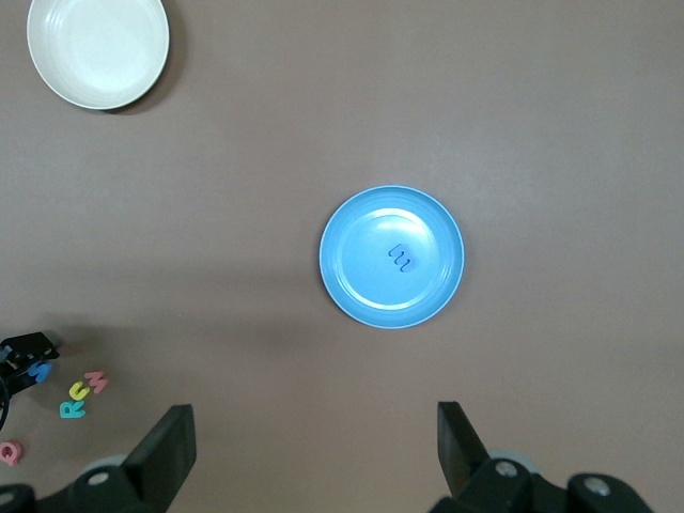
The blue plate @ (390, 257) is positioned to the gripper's right.
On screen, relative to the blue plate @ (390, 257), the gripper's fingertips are lower.
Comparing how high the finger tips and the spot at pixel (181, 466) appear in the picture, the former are higher.
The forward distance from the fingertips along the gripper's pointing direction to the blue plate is 0.42 meters.
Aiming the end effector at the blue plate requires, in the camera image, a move up.
